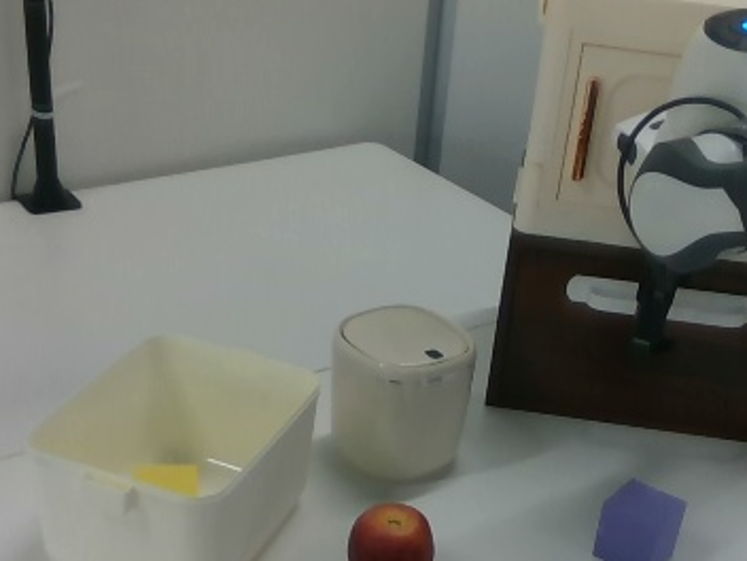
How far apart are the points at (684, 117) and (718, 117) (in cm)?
3.1
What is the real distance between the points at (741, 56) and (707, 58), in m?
0.03
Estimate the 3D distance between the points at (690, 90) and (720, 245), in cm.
15.9
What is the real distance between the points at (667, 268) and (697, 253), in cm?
21.1
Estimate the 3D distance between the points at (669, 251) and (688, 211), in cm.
4.4
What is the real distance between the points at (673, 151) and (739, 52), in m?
0.10
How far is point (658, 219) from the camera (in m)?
0.99
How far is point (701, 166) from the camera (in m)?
0.95
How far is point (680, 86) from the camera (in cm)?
105.2
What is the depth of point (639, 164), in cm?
115.3
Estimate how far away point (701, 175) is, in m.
0.95
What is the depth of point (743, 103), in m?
1.02
